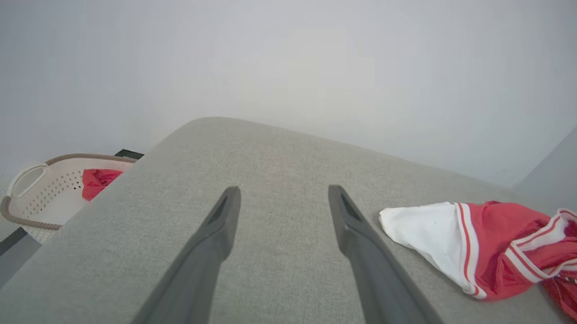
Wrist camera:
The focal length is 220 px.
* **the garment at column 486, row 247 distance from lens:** 10.0 in.
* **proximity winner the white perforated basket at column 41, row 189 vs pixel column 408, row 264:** Pixel column 408, row 264.
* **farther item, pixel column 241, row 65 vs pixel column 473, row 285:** Pixel column 241, row 65.
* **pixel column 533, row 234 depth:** 9.7 in.
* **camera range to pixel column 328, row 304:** 8.3 in.
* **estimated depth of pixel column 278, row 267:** 9.0 in.
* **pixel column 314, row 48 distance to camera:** 21.2 in.
